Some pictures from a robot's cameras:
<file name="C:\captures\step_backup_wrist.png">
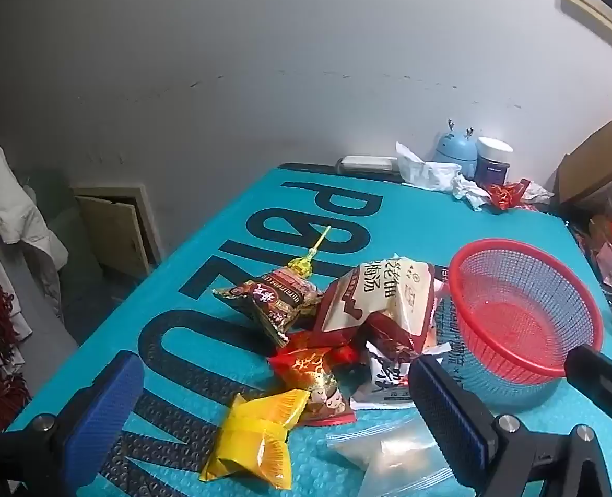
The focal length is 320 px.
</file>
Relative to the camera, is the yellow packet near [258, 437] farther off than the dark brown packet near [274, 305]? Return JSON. {"result": false}
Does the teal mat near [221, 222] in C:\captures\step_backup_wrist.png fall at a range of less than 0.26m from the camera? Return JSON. {"result": false}
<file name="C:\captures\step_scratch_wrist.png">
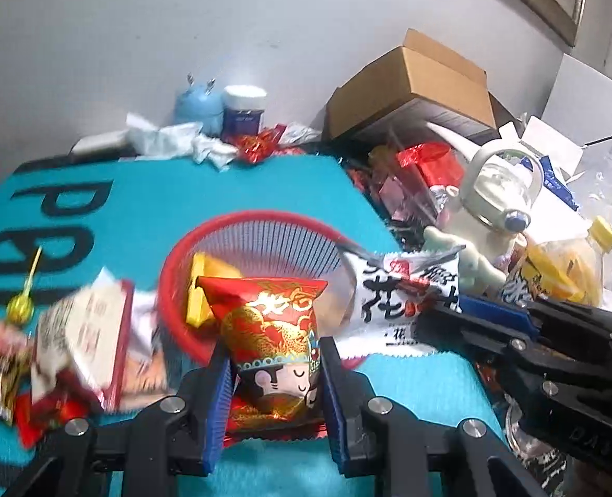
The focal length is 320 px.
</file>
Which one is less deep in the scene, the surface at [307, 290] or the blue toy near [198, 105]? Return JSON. {"result": "surface at [307, 290]"}
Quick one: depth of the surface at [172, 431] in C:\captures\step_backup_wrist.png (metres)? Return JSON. {"result_m": 0.198}
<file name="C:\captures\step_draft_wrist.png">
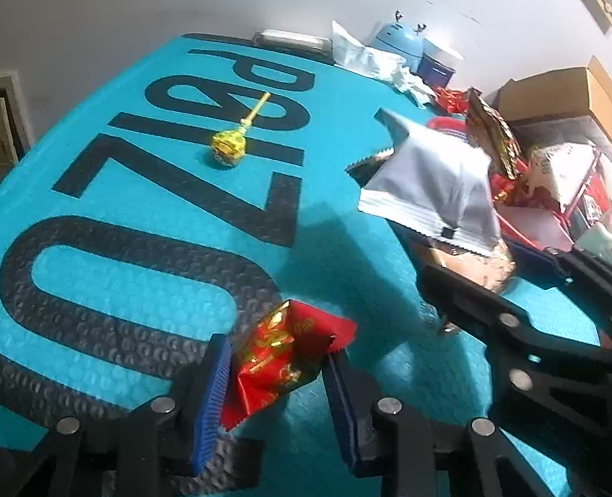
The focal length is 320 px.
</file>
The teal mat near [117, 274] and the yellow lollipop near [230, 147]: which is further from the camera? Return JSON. {"result": "yellow lollipop"}
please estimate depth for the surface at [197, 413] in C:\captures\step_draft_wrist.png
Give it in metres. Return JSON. {"result_m": 0.070}
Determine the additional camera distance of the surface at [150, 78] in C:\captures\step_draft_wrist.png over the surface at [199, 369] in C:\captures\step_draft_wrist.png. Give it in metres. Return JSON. {"result_m": 0.195}
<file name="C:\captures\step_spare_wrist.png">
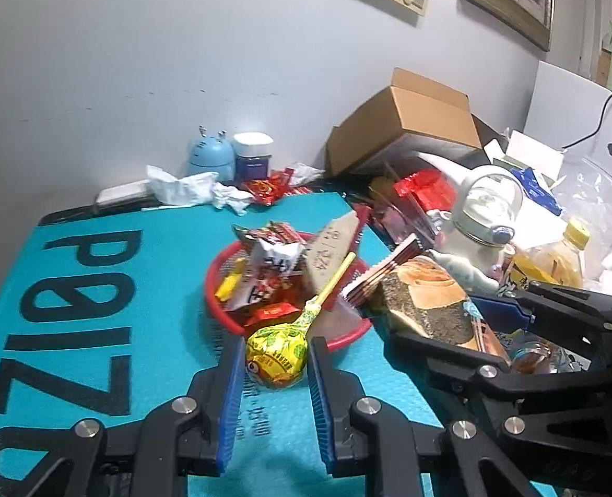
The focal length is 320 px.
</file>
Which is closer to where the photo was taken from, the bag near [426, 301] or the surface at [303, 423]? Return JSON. {"result": "bag near [426, 301]"}
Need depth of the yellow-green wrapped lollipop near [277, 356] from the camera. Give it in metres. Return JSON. {"result_m": 0.113}
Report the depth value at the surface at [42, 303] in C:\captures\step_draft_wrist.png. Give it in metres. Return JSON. {"result_m": 0.125}
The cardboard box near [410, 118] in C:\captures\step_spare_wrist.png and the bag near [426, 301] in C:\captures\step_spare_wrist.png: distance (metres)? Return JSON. {"result_m": 0.431}
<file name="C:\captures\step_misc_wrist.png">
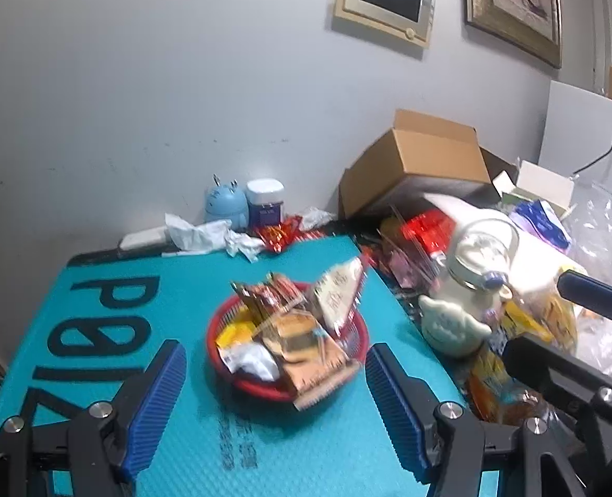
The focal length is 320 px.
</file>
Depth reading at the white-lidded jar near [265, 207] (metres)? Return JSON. {"result_m": 0.612}
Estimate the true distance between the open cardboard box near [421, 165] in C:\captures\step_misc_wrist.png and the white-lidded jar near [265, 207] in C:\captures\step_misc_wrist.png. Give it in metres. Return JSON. {"result_m": 0.299}
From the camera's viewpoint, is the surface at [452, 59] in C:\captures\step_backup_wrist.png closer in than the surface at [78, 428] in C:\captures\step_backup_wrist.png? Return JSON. {"result": false}
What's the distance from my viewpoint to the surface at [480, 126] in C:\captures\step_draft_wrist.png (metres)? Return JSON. {"result_m": 0.242}
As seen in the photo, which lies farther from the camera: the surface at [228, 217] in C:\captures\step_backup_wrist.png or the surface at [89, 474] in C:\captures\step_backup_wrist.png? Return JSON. {"result": "surface at [228, 217] in C:\\captures\\step_backup_wrist.png"}
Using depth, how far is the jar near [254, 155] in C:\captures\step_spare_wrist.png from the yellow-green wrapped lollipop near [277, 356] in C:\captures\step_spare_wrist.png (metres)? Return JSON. {"result_m": 0.504}
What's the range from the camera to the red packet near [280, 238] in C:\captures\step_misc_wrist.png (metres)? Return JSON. {"result_m": 0.577}
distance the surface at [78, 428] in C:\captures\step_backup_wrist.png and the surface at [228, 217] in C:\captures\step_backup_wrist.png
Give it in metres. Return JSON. {"result_m": 0.418}
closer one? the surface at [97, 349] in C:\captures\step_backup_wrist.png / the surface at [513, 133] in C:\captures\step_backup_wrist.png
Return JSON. {"result": "surface at [97, 349] in C:\\captures\\step_backup_wrist.png"}
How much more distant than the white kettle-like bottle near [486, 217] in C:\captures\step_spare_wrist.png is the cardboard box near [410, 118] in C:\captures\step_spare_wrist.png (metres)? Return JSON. {"result_m": 0.152}
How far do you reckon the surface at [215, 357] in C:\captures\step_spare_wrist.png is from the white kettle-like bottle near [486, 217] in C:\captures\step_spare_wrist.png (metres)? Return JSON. {"result_m": 0.334}
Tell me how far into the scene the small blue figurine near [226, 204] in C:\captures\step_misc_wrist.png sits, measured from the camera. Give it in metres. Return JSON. {"result_m": 0.577}
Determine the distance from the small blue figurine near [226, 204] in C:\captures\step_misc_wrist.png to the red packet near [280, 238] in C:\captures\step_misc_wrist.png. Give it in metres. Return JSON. {"result_m": 0.118}
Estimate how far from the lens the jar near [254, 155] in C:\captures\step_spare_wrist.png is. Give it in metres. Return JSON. {"result_m": 0.563}
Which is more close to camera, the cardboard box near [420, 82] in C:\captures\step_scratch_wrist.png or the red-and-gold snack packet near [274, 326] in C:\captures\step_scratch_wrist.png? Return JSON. {"result": "red-and-gold snack packet"}
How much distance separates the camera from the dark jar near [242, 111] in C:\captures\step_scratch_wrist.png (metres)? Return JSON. {"result_m": 0.491}
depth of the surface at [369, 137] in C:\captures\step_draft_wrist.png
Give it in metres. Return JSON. {"result_m": 0.318}
